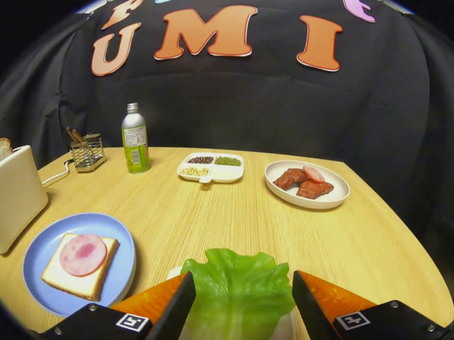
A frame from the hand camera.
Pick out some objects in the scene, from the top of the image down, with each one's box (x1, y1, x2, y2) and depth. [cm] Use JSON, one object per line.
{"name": "green bottle", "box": [121, 103, 150, 173], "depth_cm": 37.0}
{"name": "metal wire basket", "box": [71, 134, 106, 173], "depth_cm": 41.1}
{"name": "white divided tray", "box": [177, 152, 244, 183], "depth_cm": 44.5}
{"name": "white plate", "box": [264, 160, 350, 209], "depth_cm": 41.2}
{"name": "brown cooked meat", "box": [273, 168, 308, 190], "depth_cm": 42.2}
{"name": "brown cooked meat", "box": [297, 180, 333, 199], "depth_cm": 39.8}

